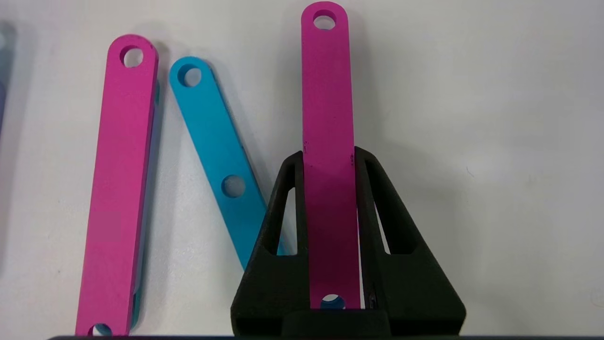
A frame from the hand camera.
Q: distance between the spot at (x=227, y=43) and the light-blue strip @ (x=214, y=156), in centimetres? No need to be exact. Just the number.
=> 5
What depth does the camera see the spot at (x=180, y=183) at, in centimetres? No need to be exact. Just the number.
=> 14
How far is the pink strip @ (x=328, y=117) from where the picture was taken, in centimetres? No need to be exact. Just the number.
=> 12
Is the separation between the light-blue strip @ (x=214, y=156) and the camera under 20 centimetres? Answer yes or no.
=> Yes.
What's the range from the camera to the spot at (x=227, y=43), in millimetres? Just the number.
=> 139
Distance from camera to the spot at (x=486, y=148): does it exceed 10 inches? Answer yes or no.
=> No.
